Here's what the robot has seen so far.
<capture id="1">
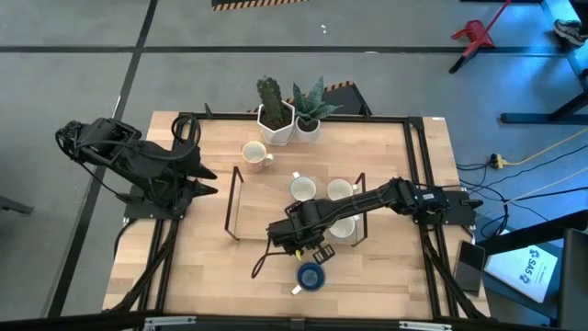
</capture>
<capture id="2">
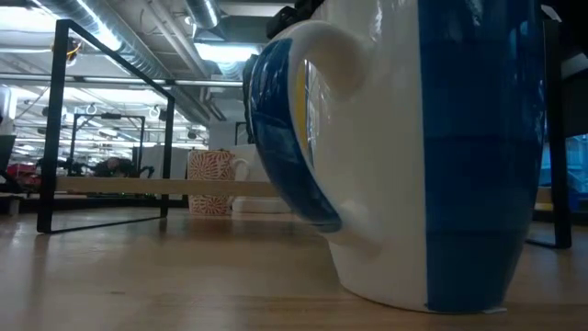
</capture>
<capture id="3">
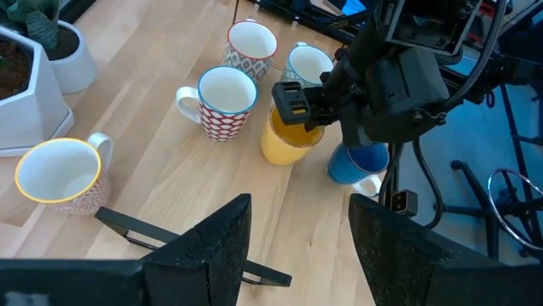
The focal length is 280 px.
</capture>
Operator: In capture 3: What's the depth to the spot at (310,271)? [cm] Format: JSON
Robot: {"value_cm": 47.4}
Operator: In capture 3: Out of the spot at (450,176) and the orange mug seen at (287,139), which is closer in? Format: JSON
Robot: {"value": "orange mug seen at (287,139)"}
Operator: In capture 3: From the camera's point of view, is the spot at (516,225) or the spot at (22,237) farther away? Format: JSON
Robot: {"value": "spot at (516,225)"}
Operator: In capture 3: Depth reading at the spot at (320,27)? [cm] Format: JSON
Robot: {"value_cm": 74.6}
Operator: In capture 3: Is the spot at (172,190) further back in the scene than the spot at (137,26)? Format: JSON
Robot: {"value": false}
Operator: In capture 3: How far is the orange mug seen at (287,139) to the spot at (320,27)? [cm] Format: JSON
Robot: {"value_cm": 46.0}
